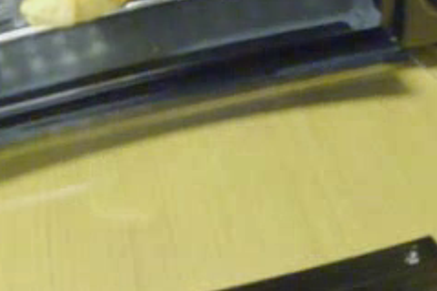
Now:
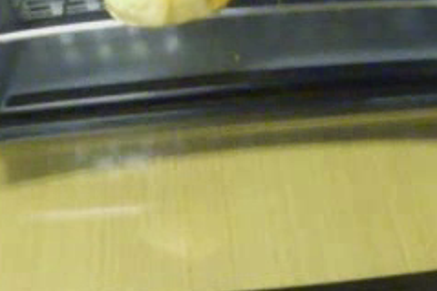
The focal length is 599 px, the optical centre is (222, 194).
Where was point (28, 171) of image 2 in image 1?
out of view
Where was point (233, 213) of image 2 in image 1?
[169, 190]
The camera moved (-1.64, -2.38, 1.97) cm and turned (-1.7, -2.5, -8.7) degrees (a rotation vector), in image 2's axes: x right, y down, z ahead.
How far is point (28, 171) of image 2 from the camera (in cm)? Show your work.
Same point in image 1: out of view, so can't triangulate
Estimated depth: about 28.9 cm
